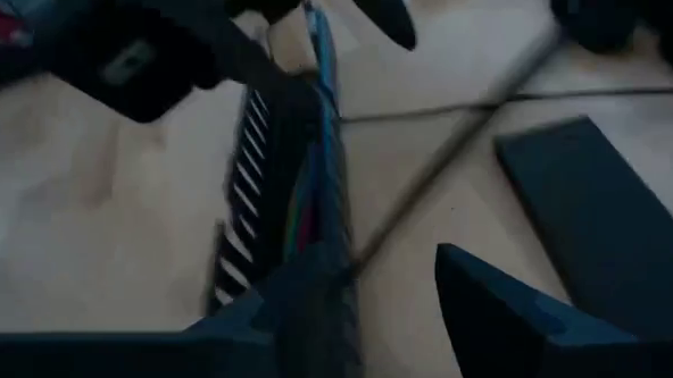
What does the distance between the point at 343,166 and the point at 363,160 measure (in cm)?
1.3

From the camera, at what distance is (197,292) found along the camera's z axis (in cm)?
20.6

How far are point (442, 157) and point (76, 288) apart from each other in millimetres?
239

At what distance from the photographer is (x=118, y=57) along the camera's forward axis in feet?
0.53

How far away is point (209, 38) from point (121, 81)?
4.8cm

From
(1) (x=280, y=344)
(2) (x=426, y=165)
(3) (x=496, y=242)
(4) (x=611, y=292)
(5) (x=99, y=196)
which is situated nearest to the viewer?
(1) (x=280, y=344)

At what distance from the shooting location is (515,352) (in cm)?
6.5

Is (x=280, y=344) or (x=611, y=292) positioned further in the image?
(x=611, y=292)

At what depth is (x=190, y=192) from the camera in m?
0.26

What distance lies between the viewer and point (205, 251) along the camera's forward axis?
223 mm

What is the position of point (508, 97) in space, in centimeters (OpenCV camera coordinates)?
(11.8, -6.3, 25.1)

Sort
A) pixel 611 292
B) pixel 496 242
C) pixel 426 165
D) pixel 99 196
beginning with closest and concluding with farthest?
pixel 611 292 < pixel 496 242 < pixel 426 165 < pixel 99 196

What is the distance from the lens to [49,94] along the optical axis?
418 mm

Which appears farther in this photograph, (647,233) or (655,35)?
(655,35)

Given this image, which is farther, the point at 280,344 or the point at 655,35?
the point at 655,35

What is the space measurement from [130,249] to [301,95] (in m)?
0.17

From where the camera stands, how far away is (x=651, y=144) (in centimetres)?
19.8

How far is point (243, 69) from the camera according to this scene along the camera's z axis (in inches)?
6.12

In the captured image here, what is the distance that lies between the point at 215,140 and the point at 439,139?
16.8 centimetres

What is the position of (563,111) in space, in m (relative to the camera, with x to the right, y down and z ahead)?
(0.144, -0.049, 0.232)

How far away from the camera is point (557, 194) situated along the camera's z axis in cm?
18.1

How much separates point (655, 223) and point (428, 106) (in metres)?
0.15

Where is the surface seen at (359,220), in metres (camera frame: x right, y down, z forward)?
(0.013, 0.018, 0.211)
